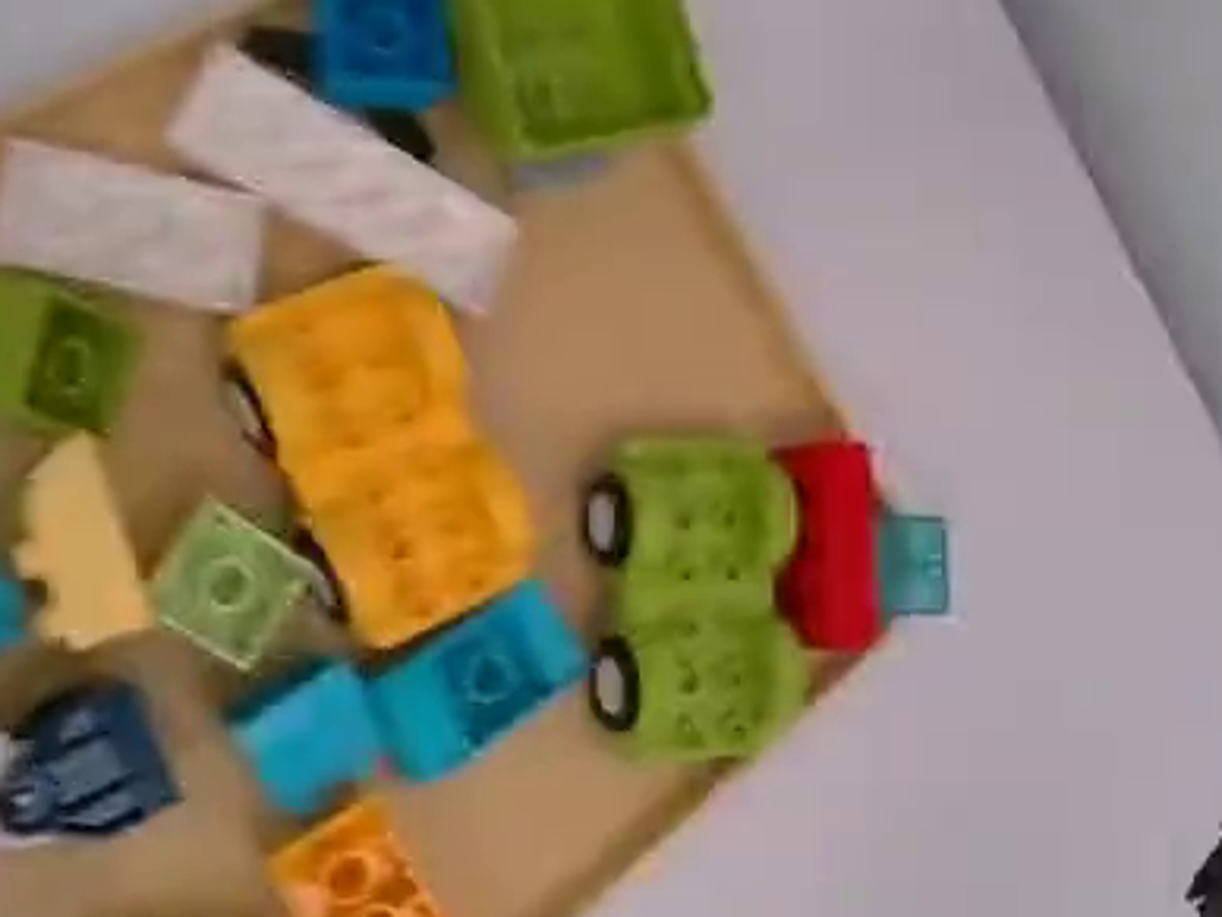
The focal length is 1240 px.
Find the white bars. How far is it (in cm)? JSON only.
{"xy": [338, 178], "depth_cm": 34.1}
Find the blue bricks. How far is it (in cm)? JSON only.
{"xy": [477, 679], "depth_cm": 34.2}
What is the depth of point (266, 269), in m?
0.343
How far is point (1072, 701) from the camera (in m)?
0.463
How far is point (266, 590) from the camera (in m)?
0.317
